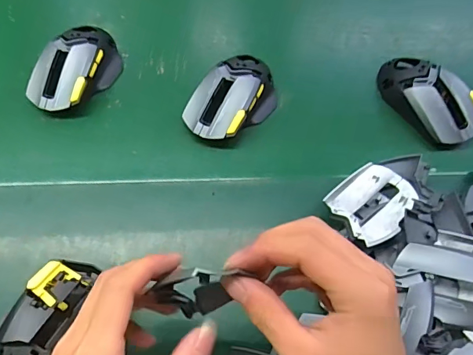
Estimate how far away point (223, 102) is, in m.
0.43
